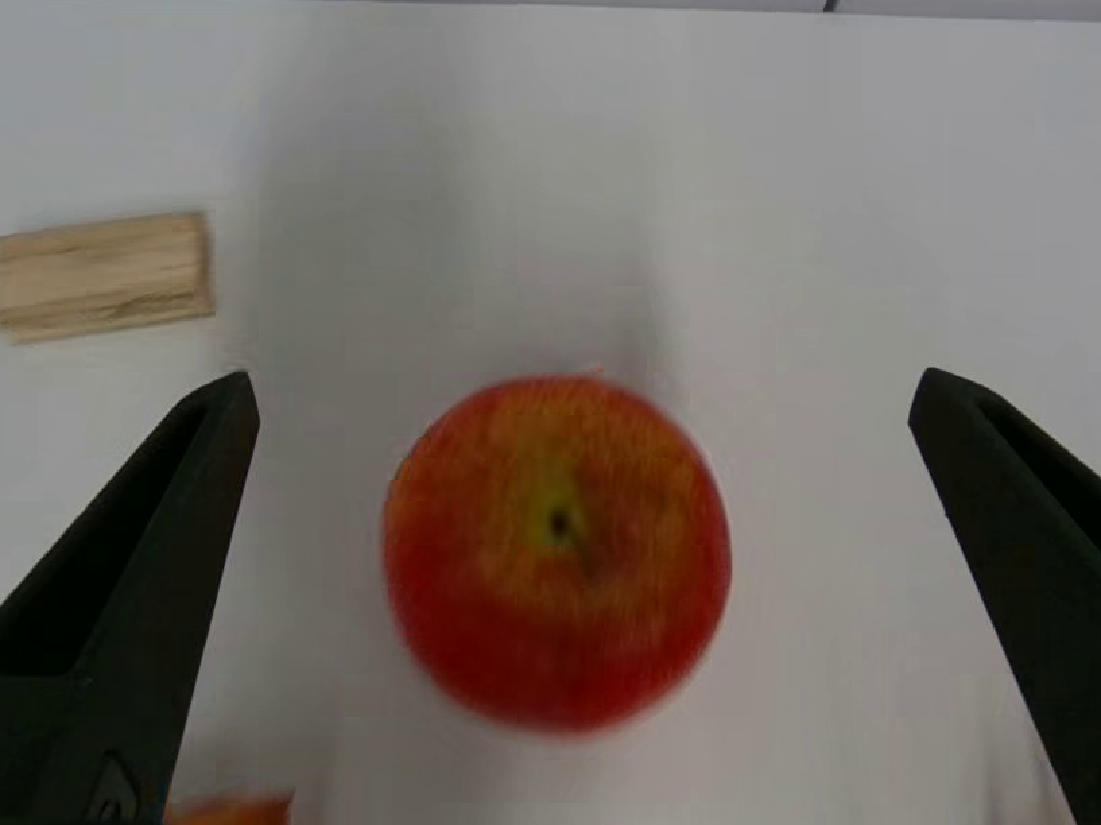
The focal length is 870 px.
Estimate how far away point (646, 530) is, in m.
0.18
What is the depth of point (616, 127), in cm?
30.1
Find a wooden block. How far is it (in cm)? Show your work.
Position in the image: (100, 274)
Edge pixels: (91, 223), (105, 332)
Size in the image = sqrt((105 - 91)^2 + (332 - 223)^2) = 110 px
Actual size ≈ 3.4 cm
Depth = focal length * actual size / size in the image = 870 * 3.4 / 110 = 26.9 cm
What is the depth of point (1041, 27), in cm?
32.5
